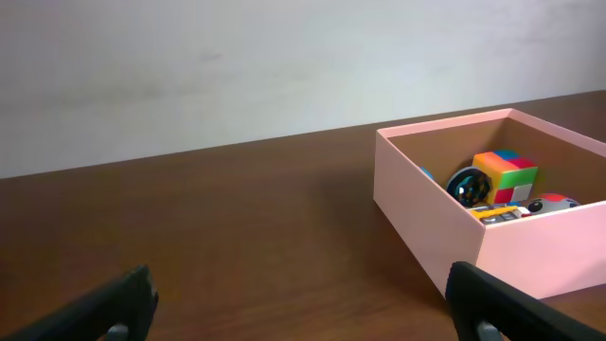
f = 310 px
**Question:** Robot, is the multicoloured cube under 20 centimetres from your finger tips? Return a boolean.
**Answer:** False

